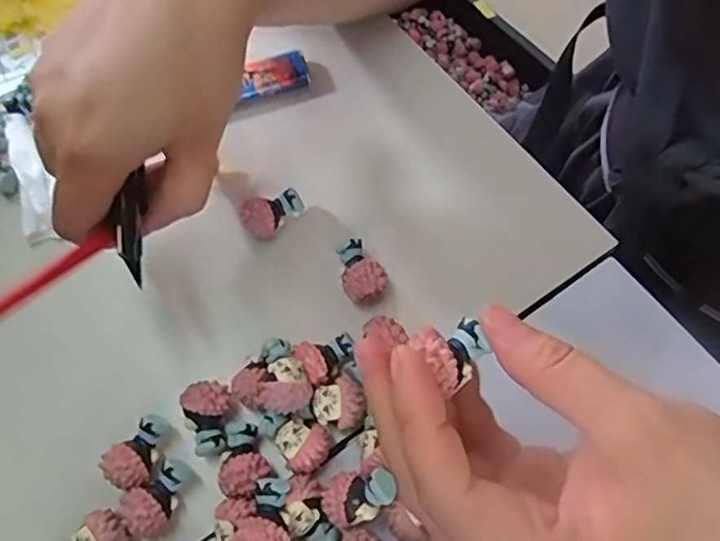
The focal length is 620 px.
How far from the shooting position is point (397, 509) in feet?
0.734

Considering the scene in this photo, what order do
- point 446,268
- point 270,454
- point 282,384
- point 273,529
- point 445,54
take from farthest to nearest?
point 445,54, point 446,268, point 270,454, point 282,384, point 273,529

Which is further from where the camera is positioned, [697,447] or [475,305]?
[475,305]

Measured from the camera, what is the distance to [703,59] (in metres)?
0.264

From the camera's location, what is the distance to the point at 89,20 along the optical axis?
215mm

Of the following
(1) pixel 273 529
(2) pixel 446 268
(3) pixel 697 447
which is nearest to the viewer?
(3) pixel 697 447

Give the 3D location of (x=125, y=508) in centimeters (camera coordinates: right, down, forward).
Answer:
(-8.8, 8.9, 23.3)

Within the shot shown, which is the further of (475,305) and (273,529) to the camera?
(475,305)

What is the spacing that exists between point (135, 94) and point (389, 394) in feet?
0.437

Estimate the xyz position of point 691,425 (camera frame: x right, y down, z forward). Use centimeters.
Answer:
(8.6, 4.0, 16.1)

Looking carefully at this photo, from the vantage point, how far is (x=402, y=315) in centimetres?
28.2

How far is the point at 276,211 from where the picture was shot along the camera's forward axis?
0.291 meters

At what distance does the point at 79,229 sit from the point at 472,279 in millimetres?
167

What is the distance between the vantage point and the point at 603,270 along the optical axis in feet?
0.917

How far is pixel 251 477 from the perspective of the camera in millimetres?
233

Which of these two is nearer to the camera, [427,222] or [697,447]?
[697,447]

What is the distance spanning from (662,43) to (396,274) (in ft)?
0.506

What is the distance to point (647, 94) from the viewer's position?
11.08 inches

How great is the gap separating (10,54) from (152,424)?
24.7cm

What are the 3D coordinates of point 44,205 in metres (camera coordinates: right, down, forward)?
(-0.155, -0.032, 0.303)

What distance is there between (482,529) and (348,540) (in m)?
0.087

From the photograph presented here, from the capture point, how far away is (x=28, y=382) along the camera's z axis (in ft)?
0.907

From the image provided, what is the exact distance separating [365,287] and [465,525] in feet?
0.430
